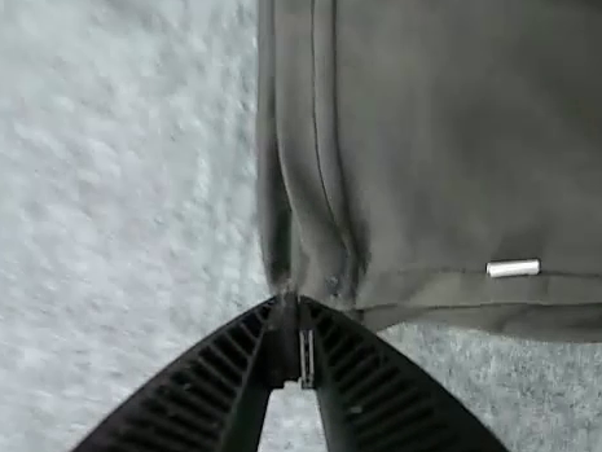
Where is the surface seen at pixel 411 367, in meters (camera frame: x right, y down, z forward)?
(0.019, 0.025, 0.104)

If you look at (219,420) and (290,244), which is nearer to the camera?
(219,420)

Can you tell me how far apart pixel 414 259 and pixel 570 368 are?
0.070 metres

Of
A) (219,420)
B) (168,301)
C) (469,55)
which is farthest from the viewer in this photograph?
(168,301)

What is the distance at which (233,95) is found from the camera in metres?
0.190

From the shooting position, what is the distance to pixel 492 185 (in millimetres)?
188

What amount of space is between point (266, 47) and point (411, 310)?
0.100 meters

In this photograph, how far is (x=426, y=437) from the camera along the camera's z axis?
0.284 ft

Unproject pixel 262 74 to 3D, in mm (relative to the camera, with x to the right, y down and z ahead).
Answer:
(-12, -48, 187)

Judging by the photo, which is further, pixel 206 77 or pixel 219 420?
pixel 206 77

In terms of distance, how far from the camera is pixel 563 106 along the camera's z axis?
0.592ft

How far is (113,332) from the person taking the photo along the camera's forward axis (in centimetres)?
21.8

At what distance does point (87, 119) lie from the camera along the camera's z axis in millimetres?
197

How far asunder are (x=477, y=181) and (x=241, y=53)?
8.6 cm

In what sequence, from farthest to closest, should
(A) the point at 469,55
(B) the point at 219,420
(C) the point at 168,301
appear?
(C) the point at 168,301 > (A) the point at 469,55 > (B) the point at 219,420

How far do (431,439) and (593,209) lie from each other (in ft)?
0.433

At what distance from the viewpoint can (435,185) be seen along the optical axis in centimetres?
19.0

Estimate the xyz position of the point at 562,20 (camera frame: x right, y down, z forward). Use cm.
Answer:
(7.9, -6.2, 17.4)

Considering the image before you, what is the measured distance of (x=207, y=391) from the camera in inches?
3.89

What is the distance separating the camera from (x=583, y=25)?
0.571ft

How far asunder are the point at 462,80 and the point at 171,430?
0.452ft

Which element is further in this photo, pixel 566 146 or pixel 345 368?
pixel 566 146

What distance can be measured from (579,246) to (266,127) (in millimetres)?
109
